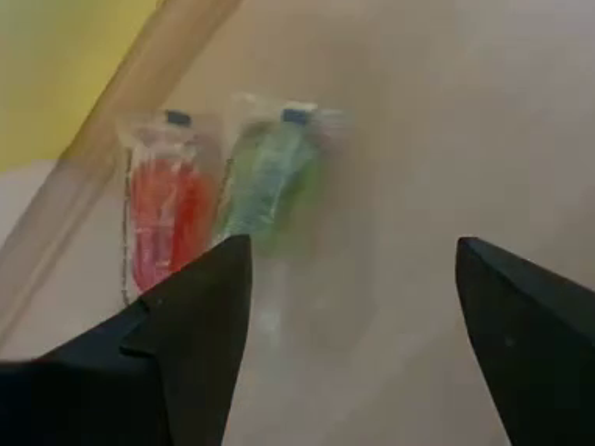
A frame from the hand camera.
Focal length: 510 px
the yellow basket @ 73,58 approach depth from the jaw tips: 6 cm
wrist image vertical delta from the gripper's centerline to the yellow basket @ 73,58: up 4 cm
sideways alignment to the yellow basket @ 73,58: left 8 cm
